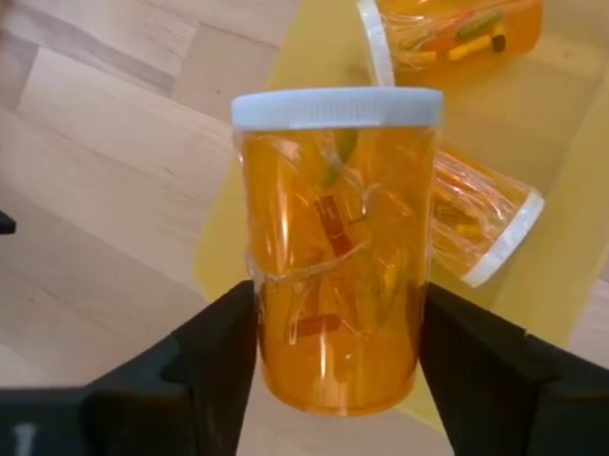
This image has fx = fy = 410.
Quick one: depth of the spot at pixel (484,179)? Around 16.8 centimeters.
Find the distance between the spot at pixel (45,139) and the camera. Around 27.3 centimeters.
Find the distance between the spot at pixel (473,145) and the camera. Around 19.8 centimeters.
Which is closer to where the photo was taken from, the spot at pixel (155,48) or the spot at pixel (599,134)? The spot at pixel (599,134).
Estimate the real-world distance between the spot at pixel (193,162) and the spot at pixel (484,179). Around 15.8 centimeters.
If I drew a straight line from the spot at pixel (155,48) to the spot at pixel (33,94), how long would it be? Around 9.9 centimeters.
